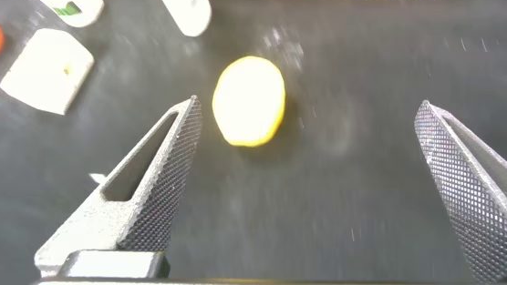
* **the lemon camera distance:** 268 mm
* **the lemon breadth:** 67 mm
